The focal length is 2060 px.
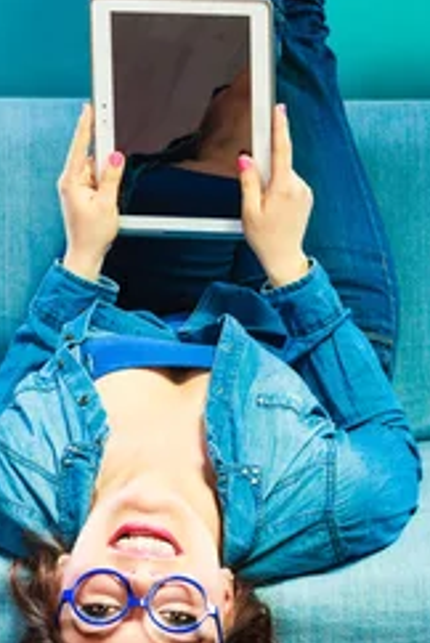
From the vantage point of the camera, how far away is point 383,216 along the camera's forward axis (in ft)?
9.01

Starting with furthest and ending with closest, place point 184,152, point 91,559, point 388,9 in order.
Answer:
point 388,9 → point 184,152 → point 91,559

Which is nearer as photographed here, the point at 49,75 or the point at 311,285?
the point at 311,285

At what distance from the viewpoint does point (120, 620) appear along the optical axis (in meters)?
2.07

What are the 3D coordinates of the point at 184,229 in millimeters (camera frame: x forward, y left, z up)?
(2511, 37, 112)

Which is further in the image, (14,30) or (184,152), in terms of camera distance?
(14,30)

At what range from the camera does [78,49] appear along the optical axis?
3.04 metres

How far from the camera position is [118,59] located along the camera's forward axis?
2.46 m

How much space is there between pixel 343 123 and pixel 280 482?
1.95ft

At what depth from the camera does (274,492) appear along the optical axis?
226 cm

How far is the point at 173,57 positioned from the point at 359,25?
645mm

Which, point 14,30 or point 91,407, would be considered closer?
point 91,407

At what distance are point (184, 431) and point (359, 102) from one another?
64 centimetres

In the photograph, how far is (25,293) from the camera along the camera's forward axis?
8.99ft

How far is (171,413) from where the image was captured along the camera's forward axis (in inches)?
94.0

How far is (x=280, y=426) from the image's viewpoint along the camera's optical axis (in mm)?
2317

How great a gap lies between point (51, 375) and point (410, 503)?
17.2 inches

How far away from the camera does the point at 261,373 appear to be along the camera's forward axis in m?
2.38

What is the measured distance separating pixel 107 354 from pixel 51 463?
214 mm

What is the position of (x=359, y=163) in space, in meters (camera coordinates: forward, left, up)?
(2.68, -0.19, 0.21)

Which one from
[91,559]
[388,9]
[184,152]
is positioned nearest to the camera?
[91,559]

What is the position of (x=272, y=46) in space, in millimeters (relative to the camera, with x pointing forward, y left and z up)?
(2437, -68, 326)

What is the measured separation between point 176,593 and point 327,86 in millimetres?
837
